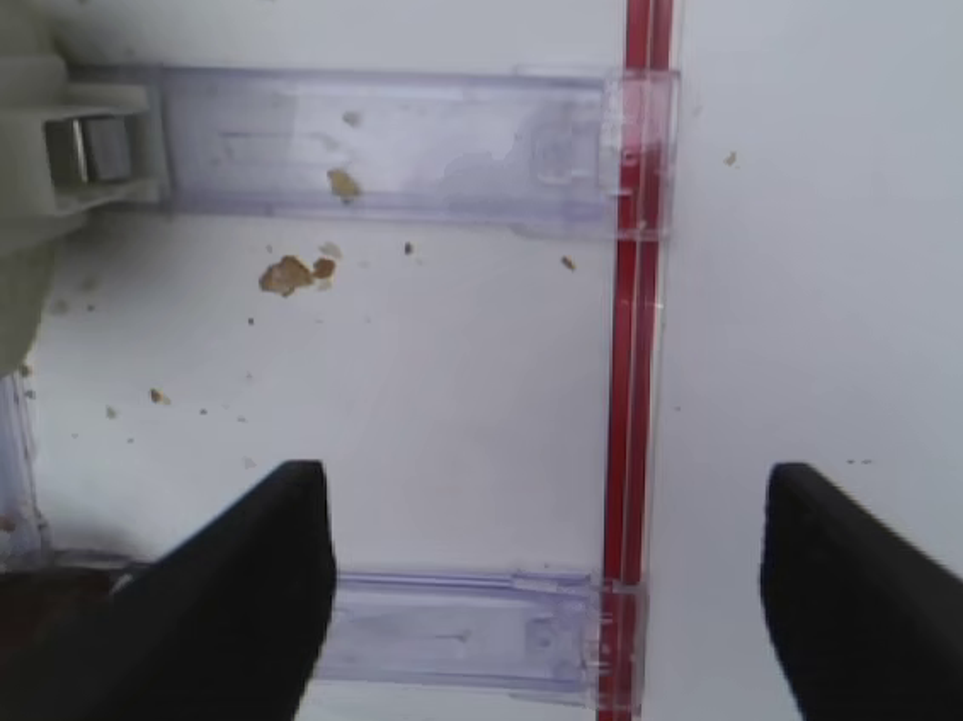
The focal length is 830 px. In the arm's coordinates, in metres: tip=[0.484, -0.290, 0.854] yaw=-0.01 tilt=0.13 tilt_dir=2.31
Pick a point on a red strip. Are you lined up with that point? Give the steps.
Red strip: at (642, 255)
Where the gripper would land: (578, 334)
Gap right in the image: about 0.015 m
Gap up in the image: about 0.019 m
Image right, in the arm's axes = (cos(yaw), sin(yaw)) = (cos(-0.01), sin(-0.01)) = (1.000, -0.010)
Image up, in the arm's axes = (-sin(yaw), cos(yaw)) = (0.010, 1.000)
Move = gap right * image right + gap up * image up = 0.015 * (1.000, -0.010) + 0.019 * (0.010, 1.000) = (0.015, 0.019) m
New position = tip + move = (0.484, -0.290) + (0.015, 0.019) = (0.499, -0.271) m
Length of the move = sqrt(0.015^2 + 0.019^2) = 0.024 m
Lined up (within 0.02 m)? 0.024 >= 0.02, so no
